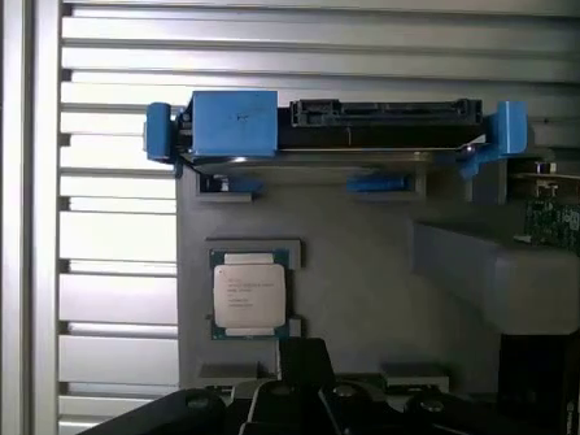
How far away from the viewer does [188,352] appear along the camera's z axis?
313mm

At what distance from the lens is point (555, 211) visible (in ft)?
0.876

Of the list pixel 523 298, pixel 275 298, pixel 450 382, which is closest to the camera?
pixel 523 298

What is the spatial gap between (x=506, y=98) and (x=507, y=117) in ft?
0.606

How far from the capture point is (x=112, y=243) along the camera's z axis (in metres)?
0.314

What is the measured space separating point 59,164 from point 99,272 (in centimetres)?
7.2

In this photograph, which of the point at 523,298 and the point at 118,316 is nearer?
the point at 523,298

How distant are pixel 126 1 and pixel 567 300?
28.3 centimetres

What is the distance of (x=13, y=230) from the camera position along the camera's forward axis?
0.308 meters

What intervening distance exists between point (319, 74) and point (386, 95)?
1.67 inches

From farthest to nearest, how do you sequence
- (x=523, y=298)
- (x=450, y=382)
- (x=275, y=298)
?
(x=450, y=382) → (x=275, y=298) → (x=523, y=298)

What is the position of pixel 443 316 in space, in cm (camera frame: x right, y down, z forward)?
(9.3, 6.0, 31.7)

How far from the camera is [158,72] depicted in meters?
0.309

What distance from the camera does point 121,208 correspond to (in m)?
0.314

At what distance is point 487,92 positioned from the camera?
31.8 cm

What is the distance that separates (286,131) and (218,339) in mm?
177

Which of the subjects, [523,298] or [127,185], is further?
[127,185]

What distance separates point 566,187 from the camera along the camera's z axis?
0.250 meters

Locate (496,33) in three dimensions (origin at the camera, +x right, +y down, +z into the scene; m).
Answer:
(0.125, -0.112, 0.316)

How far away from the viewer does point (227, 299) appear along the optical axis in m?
0.296

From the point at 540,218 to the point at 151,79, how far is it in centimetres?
23.8

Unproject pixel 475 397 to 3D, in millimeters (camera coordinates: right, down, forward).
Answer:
(113, 110, 318)
